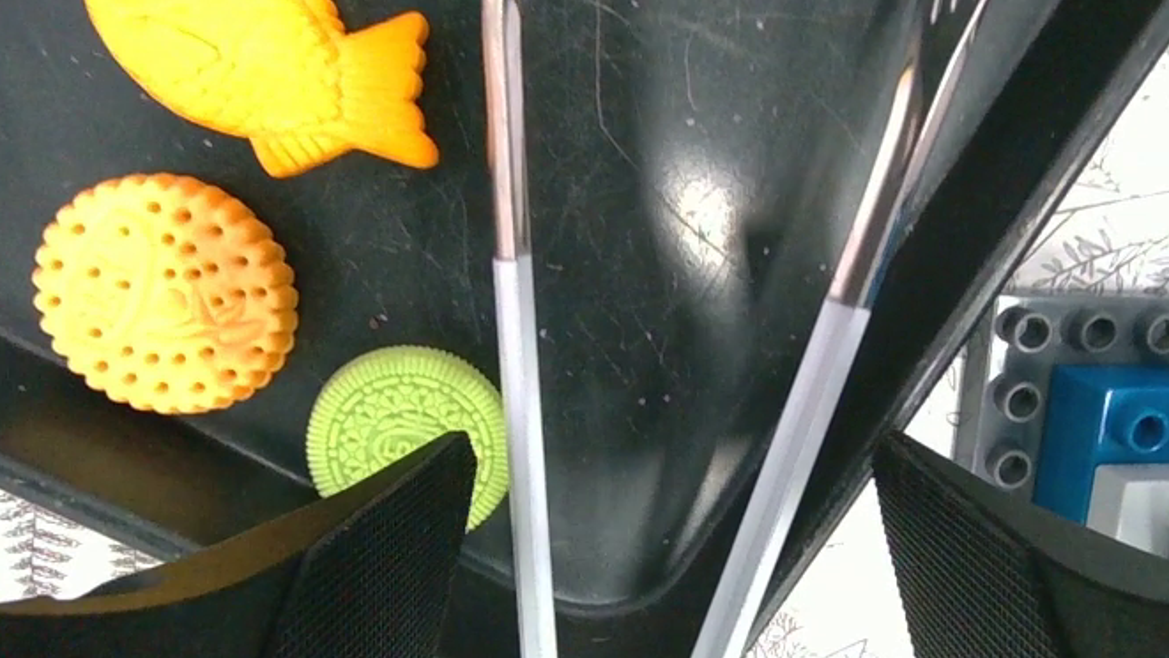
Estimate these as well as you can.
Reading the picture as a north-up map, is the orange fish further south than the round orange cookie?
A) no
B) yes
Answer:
A)
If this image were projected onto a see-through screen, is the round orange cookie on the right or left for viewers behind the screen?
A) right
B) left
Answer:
A)
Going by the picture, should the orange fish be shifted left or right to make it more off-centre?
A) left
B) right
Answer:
A)
